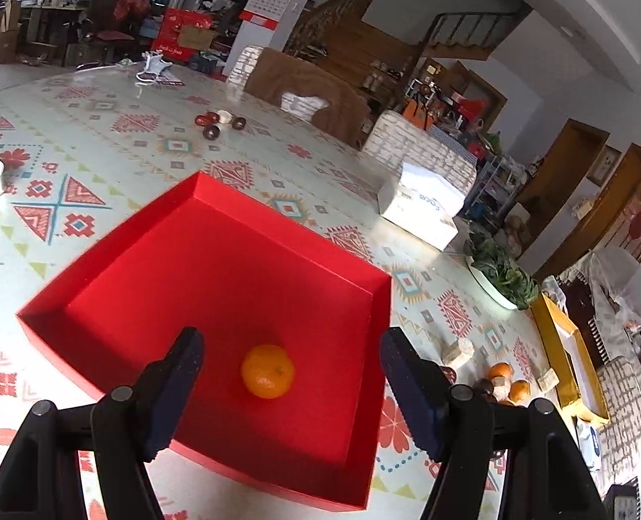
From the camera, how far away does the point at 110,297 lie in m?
0.183

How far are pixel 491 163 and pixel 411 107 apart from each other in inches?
76.80

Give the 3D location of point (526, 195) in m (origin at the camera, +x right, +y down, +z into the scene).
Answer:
(2.787, -0.831, 3.330)

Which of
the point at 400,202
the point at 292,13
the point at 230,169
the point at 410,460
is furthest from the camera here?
the point at 292,13

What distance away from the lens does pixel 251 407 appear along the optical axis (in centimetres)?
18.5

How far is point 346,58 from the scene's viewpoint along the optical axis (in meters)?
3.264

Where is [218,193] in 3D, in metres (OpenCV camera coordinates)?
(-0.106, -0.070, 0.302)

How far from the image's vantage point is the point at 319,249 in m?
0.316

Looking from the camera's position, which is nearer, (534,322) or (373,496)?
(373,496)

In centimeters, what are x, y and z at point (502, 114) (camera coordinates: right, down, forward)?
(299.5, -228.9, 386.7)

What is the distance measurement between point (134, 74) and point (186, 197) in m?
0.514

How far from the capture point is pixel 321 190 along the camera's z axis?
47.3 cm

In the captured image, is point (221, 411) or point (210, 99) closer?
point (221, 411)

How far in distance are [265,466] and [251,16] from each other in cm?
285.5

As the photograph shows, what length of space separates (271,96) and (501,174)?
146.72 inches

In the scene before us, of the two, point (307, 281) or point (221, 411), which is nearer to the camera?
point (221, 411)

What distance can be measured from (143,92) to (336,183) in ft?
1.392

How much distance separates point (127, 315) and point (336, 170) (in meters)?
0.473

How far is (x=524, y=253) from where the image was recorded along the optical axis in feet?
9.586

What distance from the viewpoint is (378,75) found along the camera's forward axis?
314.9 centimetres

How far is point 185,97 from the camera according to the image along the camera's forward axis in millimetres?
524

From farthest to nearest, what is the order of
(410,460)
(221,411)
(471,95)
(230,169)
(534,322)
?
1. (471,95)
2. (534,322)
3. (230,169)
4. (410,460)
5. (221,411)

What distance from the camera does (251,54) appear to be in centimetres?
82.3
